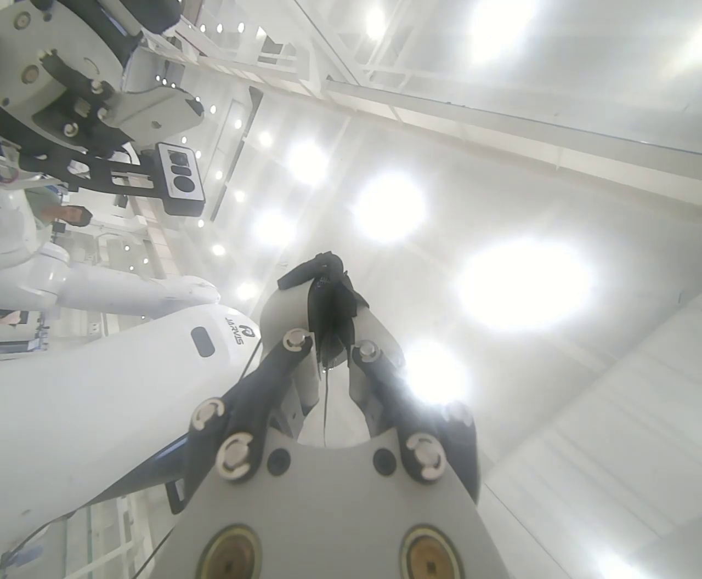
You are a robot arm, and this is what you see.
Input: Where along the depth axis is the spot at pixel (617, 120), counting from the camera? Round it.
Output: The camera is 2.6 meters from the spot at pixel (617, 120).
Input: Where along the depth axis is the spot at pixel (486, 246), counting from the camera? Round it.
Output: The camera is 3.5 meters from the spot at pixel (486, 246).
Input: Where along the depth axis is the spot at pixel (444, 31), counting from the camera? Round it.
Output: The camera is 3.4 meters from the spot at pixel (444, 31).
Input: Where along the depth axis is the spot at pixel (586, 436), counting from the camera? Round it.
Output: The camera is 3.1 meters from the spot at pixel (586, 436).
Input: Where along the depth axis is the spot at pixel (574, 109), counting from the camera? Round it.
Output: The camera is 2.8 meters from the spot at pixel (574, 109).
Input: Where along the depth axis is the spot at pixel (220, 63), counting from the camera? Round it.
Output: The camera is 5.3 meters from the spot at pixel (220, 63).
Input: Report the depth value at the spot at pixel (109, 529). Round it.
Output: 2.5 meters, roughly.
Input: If you measured straight from the spot at pixel (586, 436) to the spot at pixel (574, 109) with a ruler, what would you get? Round it.
Output: roughly 3.9 meters
